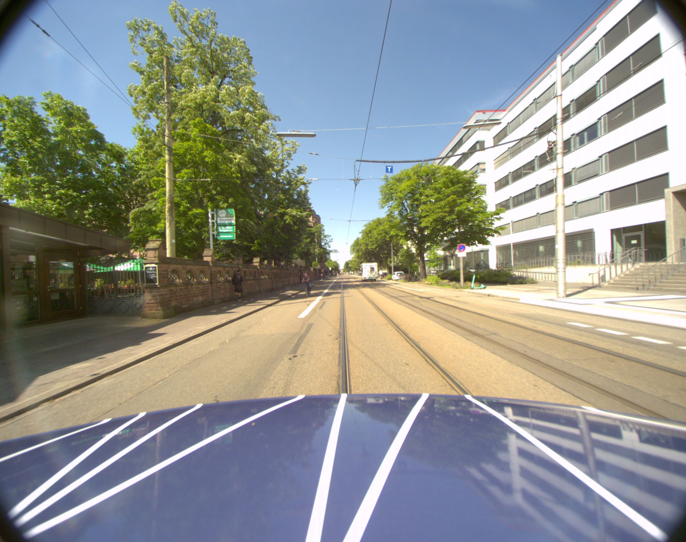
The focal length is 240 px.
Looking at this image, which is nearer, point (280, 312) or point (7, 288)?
point (7, 288)

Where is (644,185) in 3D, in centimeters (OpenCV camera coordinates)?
(2101, -613, 1686)

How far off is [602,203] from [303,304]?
83.4ft

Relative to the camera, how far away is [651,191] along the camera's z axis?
16.5 meters

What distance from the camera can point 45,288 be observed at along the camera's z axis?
24.4ft

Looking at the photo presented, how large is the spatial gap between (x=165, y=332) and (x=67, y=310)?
4.36 meters

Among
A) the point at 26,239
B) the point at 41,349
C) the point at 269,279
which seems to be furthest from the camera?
the point at 269,279

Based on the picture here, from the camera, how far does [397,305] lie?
11.4 m

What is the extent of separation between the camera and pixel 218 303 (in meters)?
12.4

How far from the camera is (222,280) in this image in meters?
13.4

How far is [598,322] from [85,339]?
1435cm

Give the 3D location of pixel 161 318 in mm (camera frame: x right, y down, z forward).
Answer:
(-6442, 1584, 8507)

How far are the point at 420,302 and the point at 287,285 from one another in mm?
19186

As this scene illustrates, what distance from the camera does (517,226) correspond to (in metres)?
29.4

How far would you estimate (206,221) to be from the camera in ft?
44.9

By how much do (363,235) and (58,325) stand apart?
51579 millimetres

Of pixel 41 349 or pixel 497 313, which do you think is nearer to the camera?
pixel 41 349

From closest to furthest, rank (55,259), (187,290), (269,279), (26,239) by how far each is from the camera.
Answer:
(26,239)
(55,259)
(187,290)
(269,279)

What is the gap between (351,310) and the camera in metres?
10.5

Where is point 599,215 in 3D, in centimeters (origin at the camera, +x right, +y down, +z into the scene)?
(2113, -485, 1992)

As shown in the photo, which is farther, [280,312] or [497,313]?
[280,312]

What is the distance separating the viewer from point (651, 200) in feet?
54.0

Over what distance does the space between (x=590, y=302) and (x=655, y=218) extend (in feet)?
45.9
